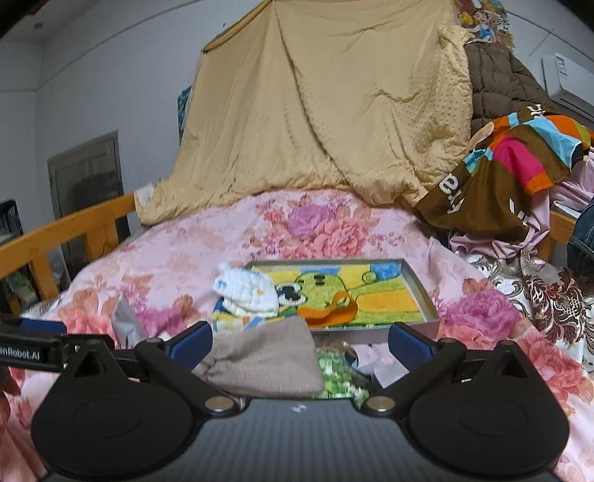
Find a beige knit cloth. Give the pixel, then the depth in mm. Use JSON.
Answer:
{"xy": [267, 359], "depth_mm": 269}

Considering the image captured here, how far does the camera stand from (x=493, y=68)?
55.5 cm

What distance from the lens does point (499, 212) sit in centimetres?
47.1

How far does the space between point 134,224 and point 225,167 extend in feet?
2.85

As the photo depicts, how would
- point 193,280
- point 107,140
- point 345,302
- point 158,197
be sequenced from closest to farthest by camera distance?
point 345,302, point 193,280, point 158,197, point 107,140

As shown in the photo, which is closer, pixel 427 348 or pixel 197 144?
pixel 427 348

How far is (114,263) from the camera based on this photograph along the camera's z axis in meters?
0.46

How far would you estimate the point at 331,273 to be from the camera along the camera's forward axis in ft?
1.99

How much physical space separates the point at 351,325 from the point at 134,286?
0.38 m

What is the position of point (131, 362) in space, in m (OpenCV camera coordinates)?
(-0.058, 0.036, 0.076)

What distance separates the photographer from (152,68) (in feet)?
3.71

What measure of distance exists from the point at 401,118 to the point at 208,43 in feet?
3.36

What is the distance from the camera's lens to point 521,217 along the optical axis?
1.493ft

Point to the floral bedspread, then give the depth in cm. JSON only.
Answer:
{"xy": [178, 267], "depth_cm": 53.2}

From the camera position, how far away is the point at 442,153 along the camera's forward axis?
2.336ft

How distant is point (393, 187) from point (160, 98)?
1.33m

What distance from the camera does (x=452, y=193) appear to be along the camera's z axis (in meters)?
0.64

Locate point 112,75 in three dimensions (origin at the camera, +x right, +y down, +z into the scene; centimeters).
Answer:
(-119.4, -115.7, 114.8)

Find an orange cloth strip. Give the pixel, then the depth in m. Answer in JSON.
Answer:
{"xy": [331, 317], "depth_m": 0.442}

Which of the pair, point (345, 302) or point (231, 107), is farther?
point (231, 107)

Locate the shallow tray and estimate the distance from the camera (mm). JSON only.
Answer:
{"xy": [415, 292], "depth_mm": 499}
